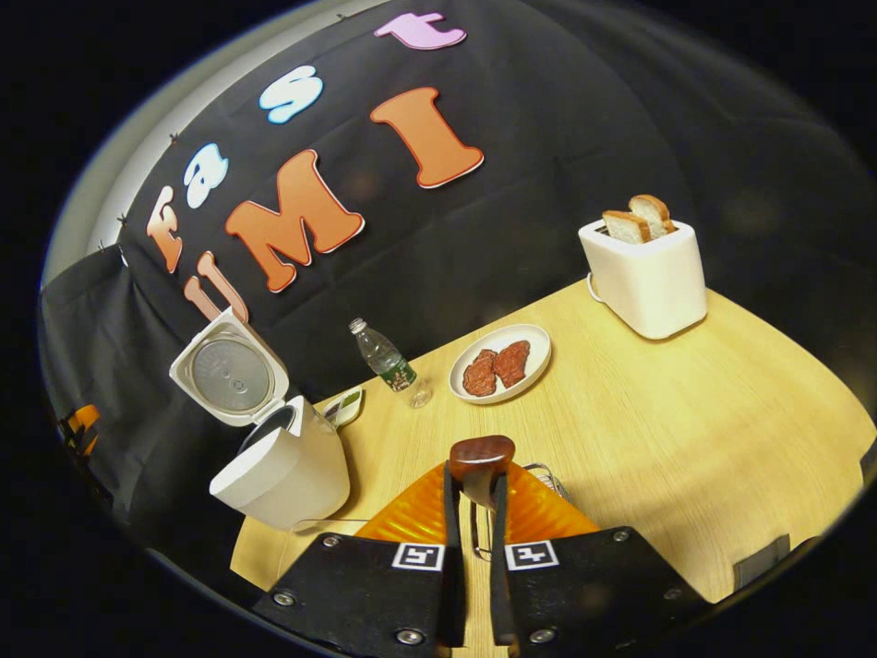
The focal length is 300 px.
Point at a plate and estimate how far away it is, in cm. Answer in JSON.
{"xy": [524, 331], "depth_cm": 56.4}
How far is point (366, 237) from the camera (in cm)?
63.9
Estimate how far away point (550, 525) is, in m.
0.079
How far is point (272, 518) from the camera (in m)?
0.286
